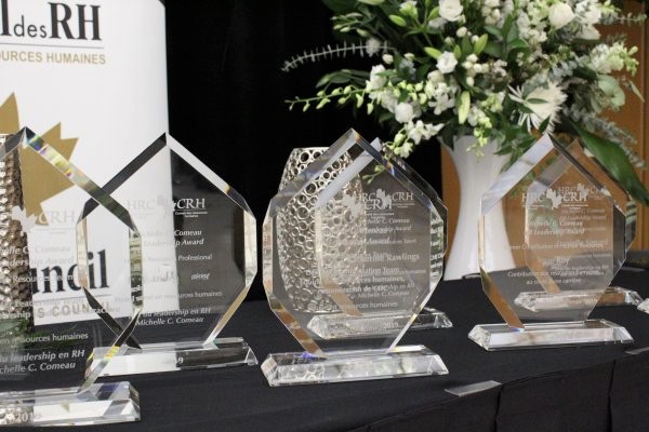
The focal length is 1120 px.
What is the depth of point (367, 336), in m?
1.149
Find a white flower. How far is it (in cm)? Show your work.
Pixel: (540, 104)
Edge pixels: (520, 115), (566, 96)
Apparent span = sqrt((566 - 520)^2 + (115 - 96)^2) = 50 px
True span ≈ 7.0 cm
Distance from the camera = focal length * true span / apparent span = 1120 * 7.0 / 50 = 156.8 cm
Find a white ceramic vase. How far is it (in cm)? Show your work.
Pixel: (471, 208)
Edge pixels: (472, 273), (475, 138)
Apparent span = sqrt((475 - 472)^2 + (273 - 138)^2) = 135 px
True span ≈ 20.9 cm
Distance from the camera = focal length * true span / apparent span = 1120 * 20.9 / 135 = 173.4 cm
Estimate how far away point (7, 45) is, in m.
1.765
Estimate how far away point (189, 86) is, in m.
2.251
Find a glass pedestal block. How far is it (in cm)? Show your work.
Pixel: (351, 365)
Edge pixels: (262, 369), (441, 361)
Apparent span = sqrt((441 - 262)^2 + (369 - 361)^2) = 179 px
True span ≈ 18.1 cm
Distance from the camera = focal length * true span / apparent span = 1120 * 18.1 / 179 = 113.3 cm
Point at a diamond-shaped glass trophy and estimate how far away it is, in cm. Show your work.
Pixel: (351, 266)
Edge pixels: (344, 380), (357, 134)
Apparent span = sqrt((357 - 344)^2 + (380 - 134)^2) = 246 px
True span ≈ 25.2 cm
Distance from the camera = focal length * true span / apparent span = 1120 * 25.2 / 246 = 114.7 cm
